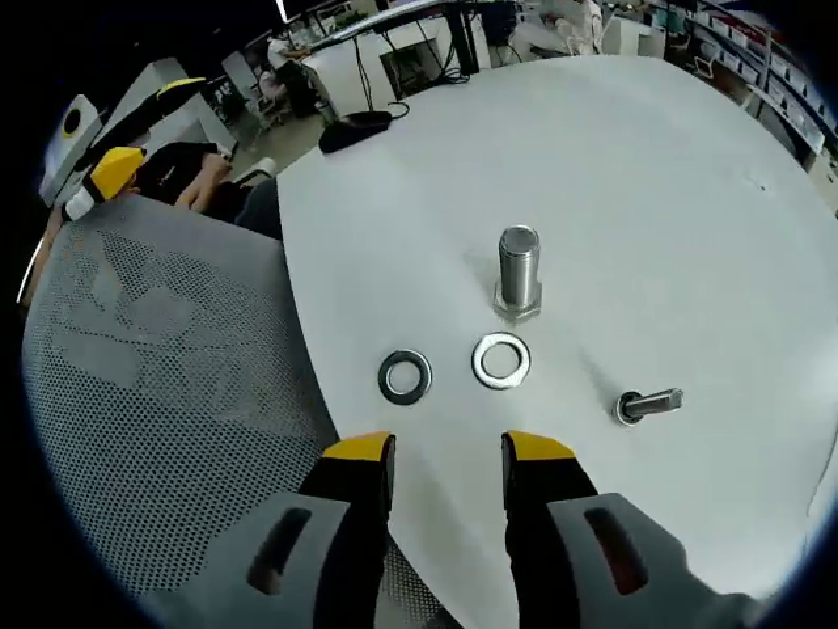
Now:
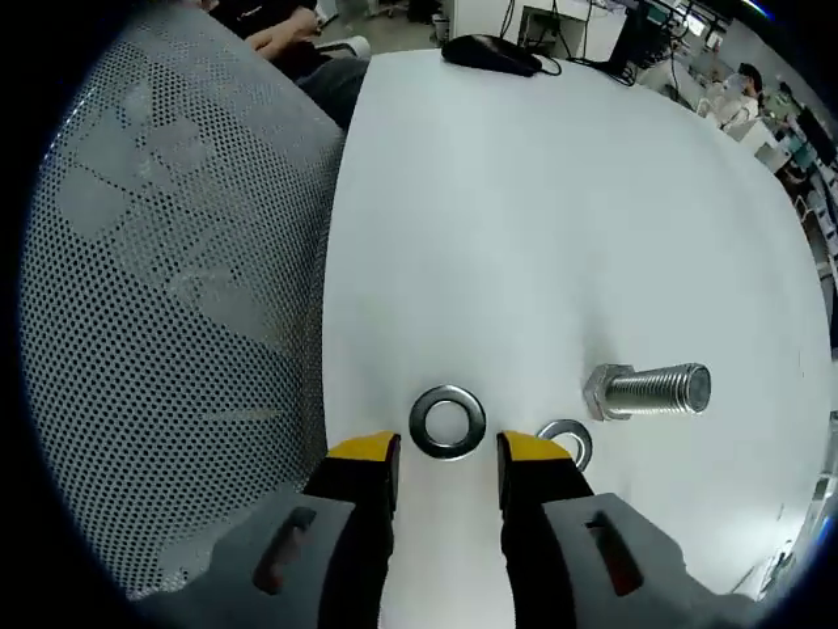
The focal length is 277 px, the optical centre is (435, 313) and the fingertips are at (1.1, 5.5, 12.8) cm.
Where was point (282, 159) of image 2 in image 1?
[247, 285]
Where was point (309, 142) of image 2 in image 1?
[260, 266]
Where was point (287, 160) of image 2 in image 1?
[252, 284]
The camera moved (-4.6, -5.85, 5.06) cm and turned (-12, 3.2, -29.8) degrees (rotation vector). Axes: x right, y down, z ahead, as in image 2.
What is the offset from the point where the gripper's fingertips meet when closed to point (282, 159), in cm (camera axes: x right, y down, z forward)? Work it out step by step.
Same point in image 1: (247, 285)
Lens distortion: large, but it mostly cancels out here
Without the rotation = (247, 285) rotated by (12, -3.2, 29.8) degrees = (267, 116)
Parallax in y = 116 - 159 = -43 px
Pixels from centre = 116 - 313 = -197 px
Depth = (focal length * move down - pixels from centre * move ahead) / parallax = (277 * (-5.85) - (-197) * 5.06) / (-43) = (-1620.45 - (-996.82)) / (-43) = -623.63 / (-43) = 14.5 cm
Right of the camera ~ -10.3 cm
Down from the camera ~ -10.4 cm
Offset = (right, down, depth) - fingertips = (-10.3, -10.4, 14.5) - (1.1, 5.5, 12.8) = (-11.4, -15.9, 1.7) cm
Between the fingers? no
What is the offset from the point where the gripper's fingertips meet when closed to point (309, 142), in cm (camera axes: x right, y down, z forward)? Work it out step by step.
Same point in image 1: (260, 266)
Lens distortion: too large to triangulate
Estimated depth ~ 15.5 cm
Right of the camera ~ -8.9 cm
Down from the camera ~ -12.2 cm
Offset = (right, down, depth) - fingertips = (-8.9, -12.2, 15.5) - (1.1, 5.5, 12.8) = (-10.0, -17.7, 2.7) cm
Between the fingers? no
